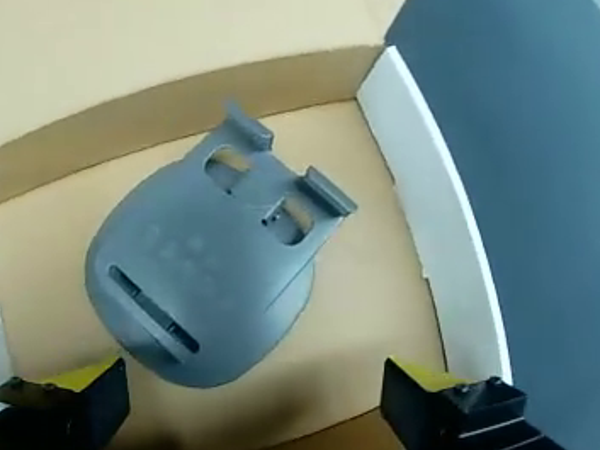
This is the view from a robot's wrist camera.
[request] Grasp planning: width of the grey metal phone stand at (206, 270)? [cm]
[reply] Best guess: 8.8cm.
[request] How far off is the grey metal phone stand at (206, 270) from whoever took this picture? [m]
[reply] The depth is 0.144m.
